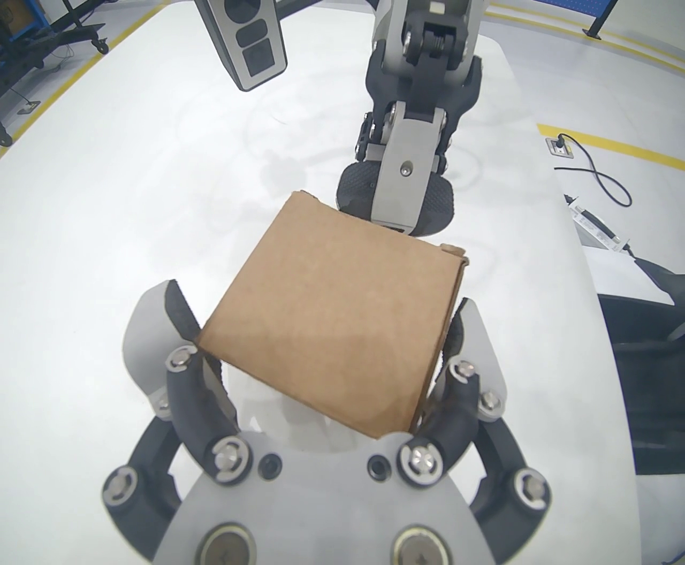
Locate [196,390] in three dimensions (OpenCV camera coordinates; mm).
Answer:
(-37, 29, 72)

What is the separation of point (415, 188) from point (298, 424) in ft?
0.466

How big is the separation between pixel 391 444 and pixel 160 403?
67 millimetres

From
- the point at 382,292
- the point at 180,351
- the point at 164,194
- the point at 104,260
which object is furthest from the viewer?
the point at 164,194

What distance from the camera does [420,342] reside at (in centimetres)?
9.2

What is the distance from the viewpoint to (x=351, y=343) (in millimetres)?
90

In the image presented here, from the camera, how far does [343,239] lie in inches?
4.34

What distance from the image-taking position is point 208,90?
0.293 m

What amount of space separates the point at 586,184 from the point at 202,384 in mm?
1633

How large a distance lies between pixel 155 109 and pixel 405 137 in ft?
1.037

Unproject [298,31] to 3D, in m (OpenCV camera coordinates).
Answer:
(-0.043, -0.390, 0.367)

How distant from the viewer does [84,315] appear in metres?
0.173

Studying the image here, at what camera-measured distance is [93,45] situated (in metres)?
1.488

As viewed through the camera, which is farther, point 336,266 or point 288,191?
point 288,191

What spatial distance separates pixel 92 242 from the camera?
19.9 cm

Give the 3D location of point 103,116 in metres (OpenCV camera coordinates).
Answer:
(-0.252, -0.192, 0.267)

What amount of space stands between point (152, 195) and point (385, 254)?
224 millimetres

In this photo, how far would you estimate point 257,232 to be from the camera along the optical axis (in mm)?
210

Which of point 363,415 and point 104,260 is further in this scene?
point 104,260

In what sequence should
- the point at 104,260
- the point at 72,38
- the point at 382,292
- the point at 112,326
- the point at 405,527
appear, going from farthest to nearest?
the point at 72,38
the point at 104,260
the point at 112,326
the point at 382,292
the point at 405,527

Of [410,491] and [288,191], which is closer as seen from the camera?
[410,491]

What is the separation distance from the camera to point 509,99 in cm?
32.3

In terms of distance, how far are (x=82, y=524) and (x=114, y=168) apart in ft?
0.911
